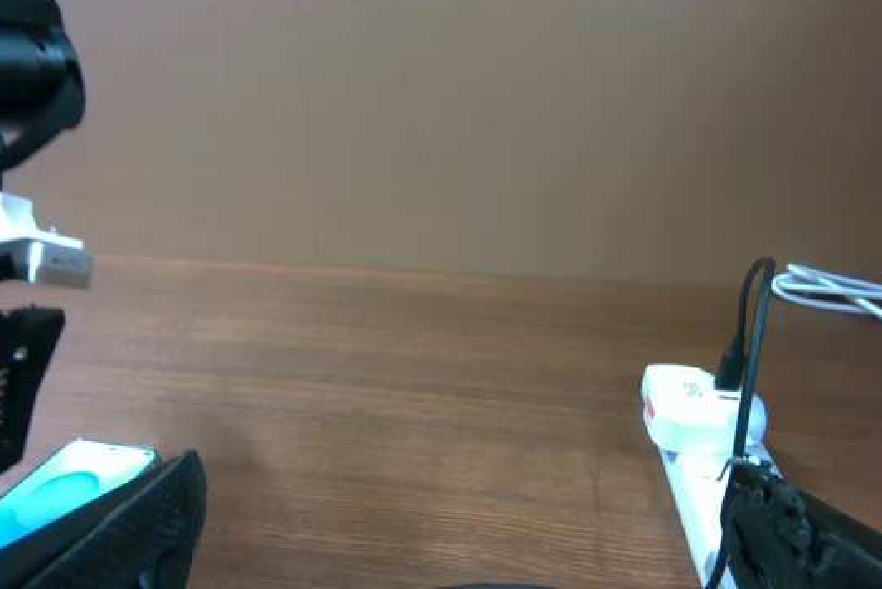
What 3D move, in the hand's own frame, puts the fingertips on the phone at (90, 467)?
0.237 m to the left, 0.170 m down, 0.184 m forward.
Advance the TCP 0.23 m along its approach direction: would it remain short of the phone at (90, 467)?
no
